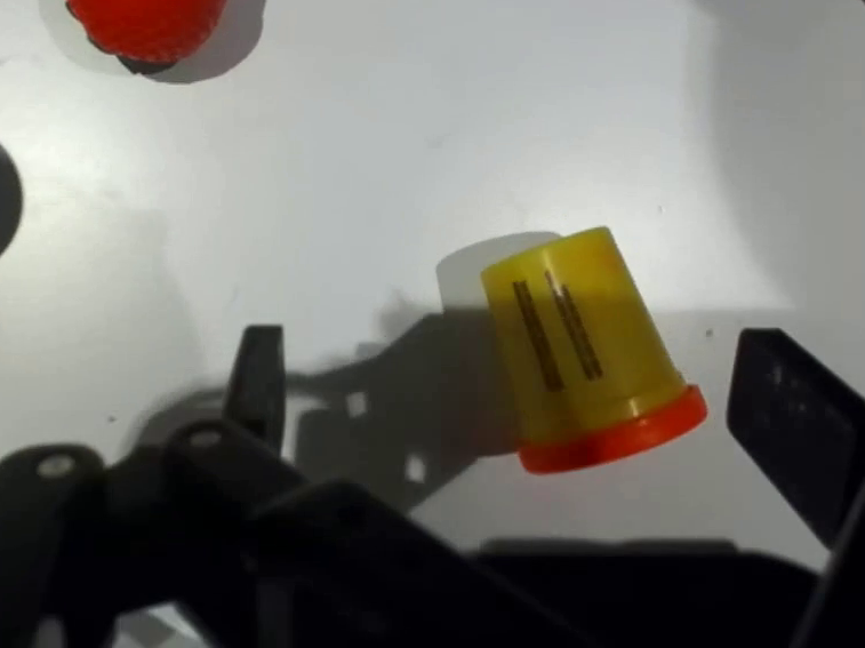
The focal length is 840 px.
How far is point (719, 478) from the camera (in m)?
0.26
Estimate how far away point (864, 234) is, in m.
0.26
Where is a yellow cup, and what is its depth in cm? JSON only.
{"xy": [606, 400], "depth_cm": 20.9}
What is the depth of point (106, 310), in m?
0.24
